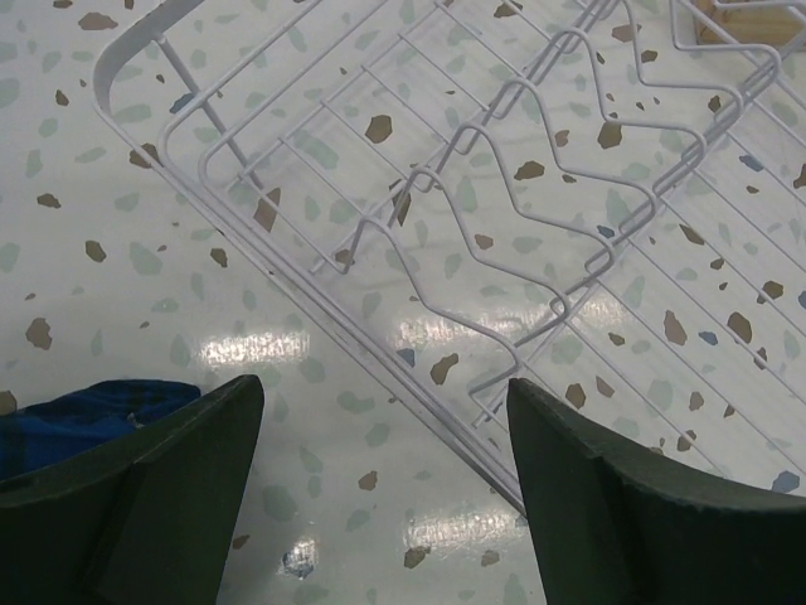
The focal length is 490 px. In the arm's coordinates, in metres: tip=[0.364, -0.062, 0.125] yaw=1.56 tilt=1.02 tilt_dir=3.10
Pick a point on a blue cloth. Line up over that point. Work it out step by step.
Blue cloth: pixel (45, 434)
Where the gripper would land: (381, 391)
Offset right in the image ≈ -0.115 m
Offset up in the image ≈ -0.015 m
Image right, in the arm's axes = (cos(yaw), sin(yaw)) = (cos(1.56), sin(1.56)) = (0.011, 1.000)
Image up, in the arm's axes = (-sin(yaw), cos(yaw)) = (-1.000, 0.011)
Move = offset right * image right + offset up * image up = -0.115 * (0.011, 1.000) + (-0.015) * (-1.000, 0.011) = (0.014, -0.115) m
Goal = tip + move = (0.364, -0.062) + (0.014, -0.115) = (0.378, -0.177) m
Distance to move = sqrt(0.014^2 + (-0.115)^2) = 0.116 m
Already lined up (within 0.02 m)? 0.116 >= 0.02, so no
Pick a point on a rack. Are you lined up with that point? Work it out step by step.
Rack: pixel (362, 179)
Where the gripper would land: (381, 391)
Offset right in the image ≈ -0.012 m
Offset up in the image ≈ 0.119 m
Image right, in the arm's axes = (cos(yaw), sin(yaw)) = (cos(1.56), sin(1.56)) = (0.011, 1.000)
Image up, in the arm's axes = (-sin(yaw), cos(yaw)) = (-1.000, 0.011)
Move = offset right * image right + offset up * image up = -0.012 * (0.011, 1.000) + 0.119 * (-1.000, 0.011) = (-0.119, -0.011) m
Goal = tip + move = (0.364, -0.062) + (-0.119, -0.011) = (0.245, -0.073) m
Distance to move = sqrt((-0.119)^2 + (-0.011)^2) = 0.120 m
Lined up (within 0.02 m)? 0.120 >= 0.02, so no
